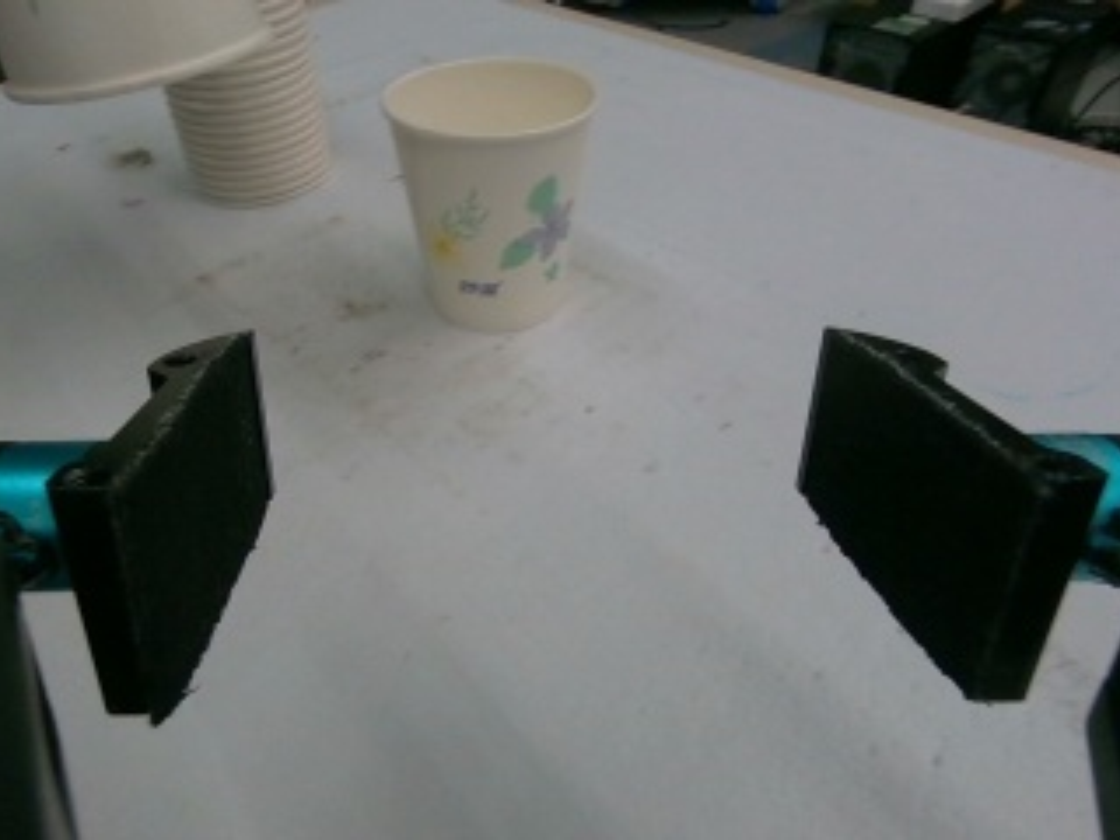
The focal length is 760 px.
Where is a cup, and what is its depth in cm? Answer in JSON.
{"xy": [488, 113], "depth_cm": 28.6}
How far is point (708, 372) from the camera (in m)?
0.267
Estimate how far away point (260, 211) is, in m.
0.368
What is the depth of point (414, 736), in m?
0.178
